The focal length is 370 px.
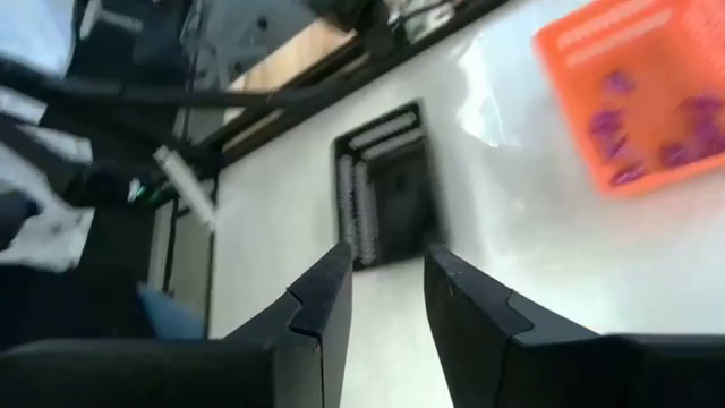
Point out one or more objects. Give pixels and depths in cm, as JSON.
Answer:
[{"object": "small orange plastic basket", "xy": [578, 57], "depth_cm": 31.7}]

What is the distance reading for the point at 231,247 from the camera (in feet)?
1.849

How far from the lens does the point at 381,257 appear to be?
392 mm

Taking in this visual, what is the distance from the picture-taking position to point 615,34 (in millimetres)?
300

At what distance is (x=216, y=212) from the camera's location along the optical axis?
0.615 m

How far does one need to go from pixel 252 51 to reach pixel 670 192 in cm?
260.9

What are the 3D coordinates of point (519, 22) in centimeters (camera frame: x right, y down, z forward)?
(16.7, -19.1, 38.4)

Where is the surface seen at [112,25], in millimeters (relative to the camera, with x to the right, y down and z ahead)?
(-1533, -1105, 2260)

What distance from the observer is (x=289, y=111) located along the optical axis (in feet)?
1.747

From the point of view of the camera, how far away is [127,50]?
229.8 cm

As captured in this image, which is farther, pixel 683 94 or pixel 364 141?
pixel 364 141

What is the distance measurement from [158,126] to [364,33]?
344mm

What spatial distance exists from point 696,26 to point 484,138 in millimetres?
174

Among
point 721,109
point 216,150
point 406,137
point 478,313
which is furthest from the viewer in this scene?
point 216,150

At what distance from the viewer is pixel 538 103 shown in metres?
0.346

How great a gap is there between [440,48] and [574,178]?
0.226 metres

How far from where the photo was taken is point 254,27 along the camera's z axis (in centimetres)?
244.9

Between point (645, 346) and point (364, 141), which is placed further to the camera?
point (364, 141)
